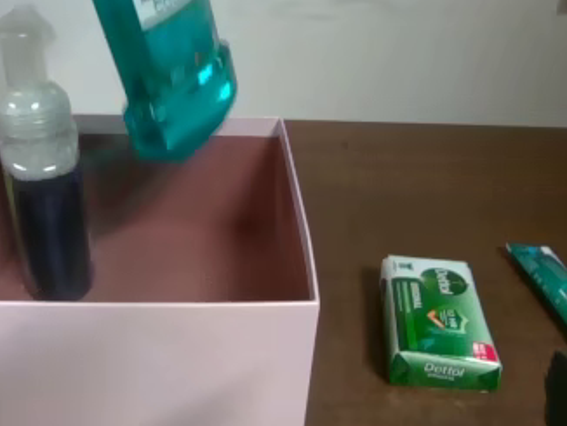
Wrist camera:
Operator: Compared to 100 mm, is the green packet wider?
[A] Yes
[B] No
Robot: B
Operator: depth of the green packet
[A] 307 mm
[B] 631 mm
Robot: A
